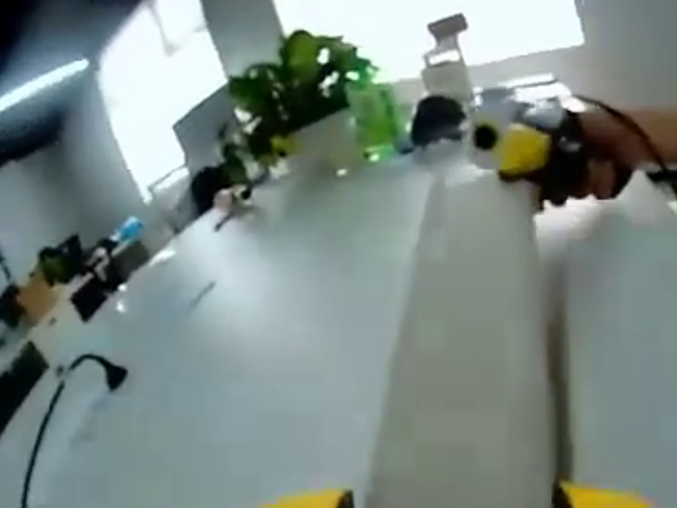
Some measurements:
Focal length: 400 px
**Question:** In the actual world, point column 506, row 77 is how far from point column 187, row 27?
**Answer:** About 2.53m.

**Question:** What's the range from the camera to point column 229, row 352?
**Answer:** About 0.35m.

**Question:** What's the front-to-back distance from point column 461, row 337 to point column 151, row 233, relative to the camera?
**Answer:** About 2.94m.

